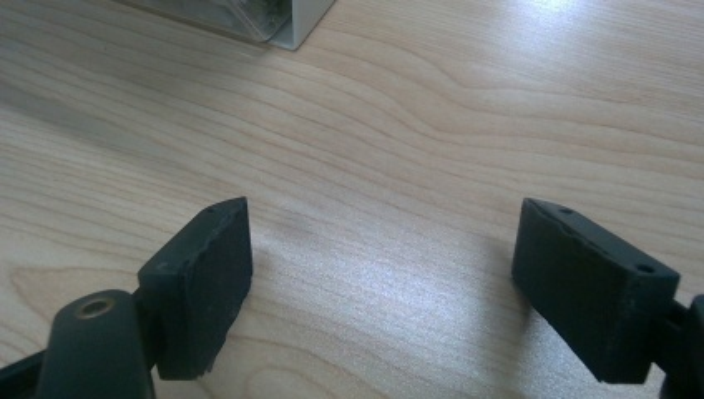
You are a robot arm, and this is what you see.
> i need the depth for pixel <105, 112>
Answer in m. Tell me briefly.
Looking through the camera, pixel <105, 112> is about 0.134 m away.
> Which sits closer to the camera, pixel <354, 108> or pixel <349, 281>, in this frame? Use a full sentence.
Pixel <354, 108> and pixel <349, 281> differ in depth, and the closer of them is pixel <349, 281>.
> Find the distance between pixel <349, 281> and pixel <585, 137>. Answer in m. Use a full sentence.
Pixel <585, 137> lies at a distance from pixel <349, 281> of about 0.099 m.
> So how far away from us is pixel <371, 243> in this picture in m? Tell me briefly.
Along the camera's viewing axis, pixel <371, 243> is 0.109 m out.
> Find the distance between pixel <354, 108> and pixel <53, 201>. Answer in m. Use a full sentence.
Measured point to point, pixel <354, 108> and pixel <53, 201> are 0.105 m apart.
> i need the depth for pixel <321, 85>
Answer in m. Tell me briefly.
Pixel <321, 85> is at a depth of 0.140 m.
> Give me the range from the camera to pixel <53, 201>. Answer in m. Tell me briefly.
The scene depth at pixel <53, 201> is 0.115 m.
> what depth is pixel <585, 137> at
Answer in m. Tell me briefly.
The z-distance from the camera to pixel <585, 137> is 0.128 m.
